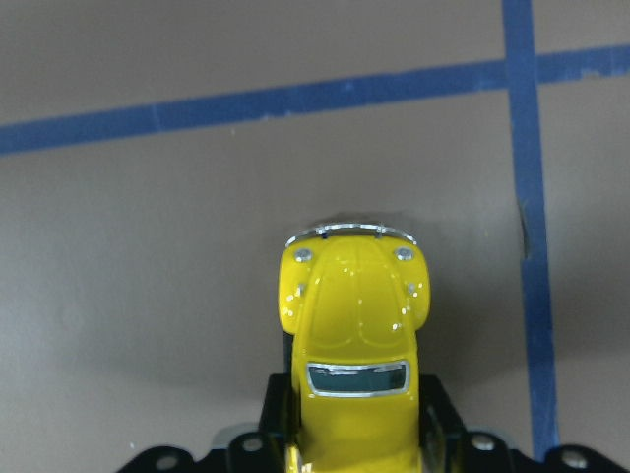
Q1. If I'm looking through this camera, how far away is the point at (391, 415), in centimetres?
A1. 13 centimetres

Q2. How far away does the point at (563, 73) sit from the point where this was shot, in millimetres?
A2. 157 millimetres

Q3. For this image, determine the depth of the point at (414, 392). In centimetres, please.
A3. 14 centimetres

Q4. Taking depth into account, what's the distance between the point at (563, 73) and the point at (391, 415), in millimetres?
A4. 128 millimetres

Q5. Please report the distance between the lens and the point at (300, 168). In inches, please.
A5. 6 inches

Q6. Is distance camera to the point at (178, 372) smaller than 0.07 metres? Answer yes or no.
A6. no

